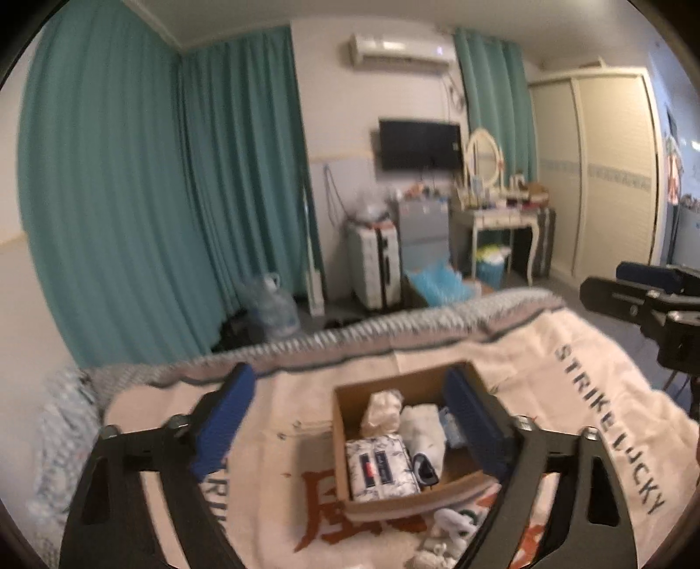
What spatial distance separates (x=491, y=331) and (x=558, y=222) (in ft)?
7.626

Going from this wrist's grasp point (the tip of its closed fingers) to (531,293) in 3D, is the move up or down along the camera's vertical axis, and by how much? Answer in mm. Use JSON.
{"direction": "up", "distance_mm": 38}

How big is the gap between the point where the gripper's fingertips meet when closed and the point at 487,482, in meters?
0.294

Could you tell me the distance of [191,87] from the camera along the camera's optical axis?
137.2 cm

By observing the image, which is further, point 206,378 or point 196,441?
point 206,378

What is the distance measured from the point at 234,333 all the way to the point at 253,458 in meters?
1.580

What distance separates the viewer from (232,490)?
1.051 ft

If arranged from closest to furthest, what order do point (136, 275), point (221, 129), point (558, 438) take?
1. point (558, 438)
2. point (136, 275)
3. point (221, 129)

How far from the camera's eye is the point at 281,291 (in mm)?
1689

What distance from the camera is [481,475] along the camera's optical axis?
0.225 meters

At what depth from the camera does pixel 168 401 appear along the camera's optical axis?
1.500 feet

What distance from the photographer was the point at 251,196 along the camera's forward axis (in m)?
1.906

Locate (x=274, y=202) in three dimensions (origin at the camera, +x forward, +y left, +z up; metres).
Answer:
(1.980, 0.570, 0.715)

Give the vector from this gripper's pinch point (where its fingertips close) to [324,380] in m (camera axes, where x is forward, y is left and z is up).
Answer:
(0.389, 0.045, -0.137)

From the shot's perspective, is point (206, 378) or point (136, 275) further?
point (136, 275)

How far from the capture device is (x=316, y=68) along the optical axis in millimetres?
1549

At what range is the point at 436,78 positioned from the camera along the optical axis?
1.666 meters

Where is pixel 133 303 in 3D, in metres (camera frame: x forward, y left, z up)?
(0.924, 0.952, -0.043)

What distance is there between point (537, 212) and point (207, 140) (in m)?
2.763

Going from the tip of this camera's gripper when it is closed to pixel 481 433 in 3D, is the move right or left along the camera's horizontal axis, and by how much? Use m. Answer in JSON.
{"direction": "right", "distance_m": 0.046}

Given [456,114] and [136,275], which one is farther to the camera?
[456,114]

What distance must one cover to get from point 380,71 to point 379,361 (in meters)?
2.210

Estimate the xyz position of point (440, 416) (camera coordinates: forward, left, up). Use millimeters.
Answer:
(380, -147, -193)

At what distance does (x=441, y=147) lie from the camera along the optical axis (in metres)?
1.872

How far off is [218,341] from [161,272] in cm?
73.8

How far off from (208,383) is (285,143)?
1.873m

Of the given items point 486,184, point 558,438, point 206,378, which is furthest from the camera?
point 486,184
